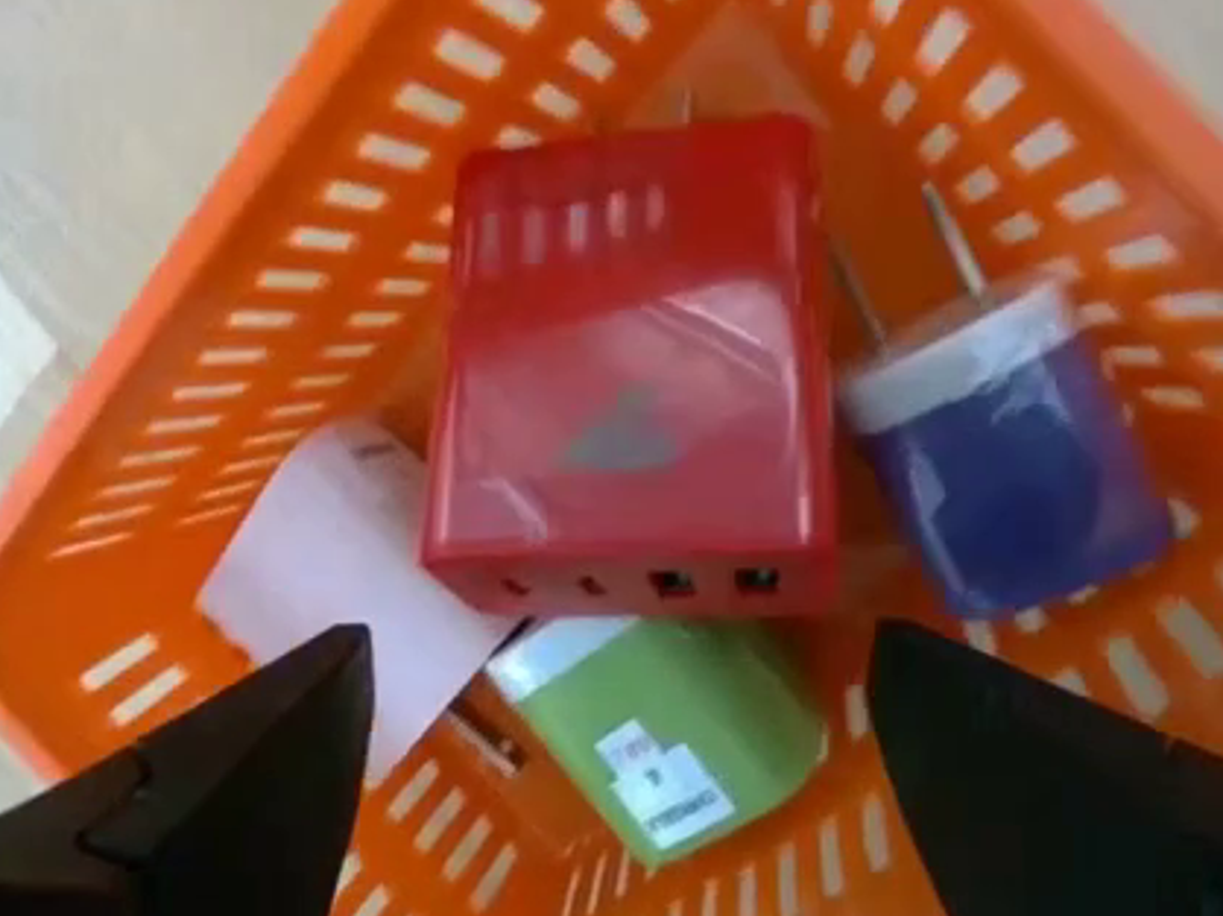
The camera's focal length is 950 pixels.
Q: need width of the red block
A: My estimate is 4.1cm.
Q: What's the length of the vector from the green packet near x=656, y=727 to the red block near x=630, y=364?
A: Looks like 5.6cm.
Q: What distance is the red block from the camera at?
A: The depth is 10.0cm.
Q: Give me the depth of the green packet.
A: Estimated at 13.1cm.
